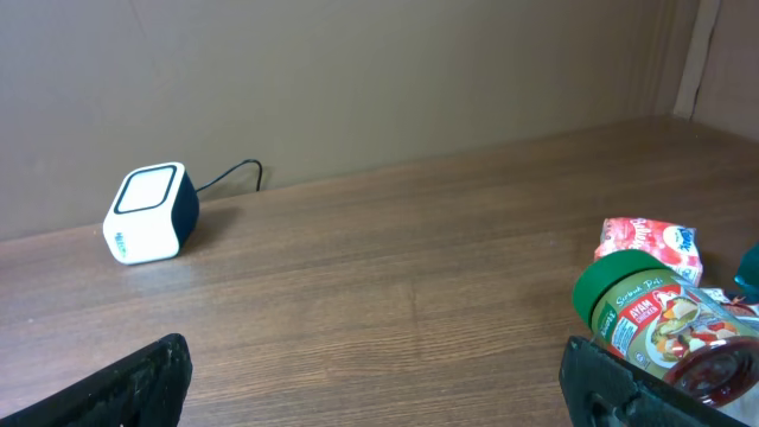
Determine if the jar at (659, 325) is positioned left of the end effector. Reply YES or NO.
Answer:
NO
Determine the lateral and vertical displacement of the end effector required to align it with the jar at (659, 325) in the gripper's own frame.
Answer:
15.7 centimeters right, 7.3 centimeters down
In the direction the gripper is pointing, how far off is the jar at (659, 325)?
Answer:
9.5 centimeters
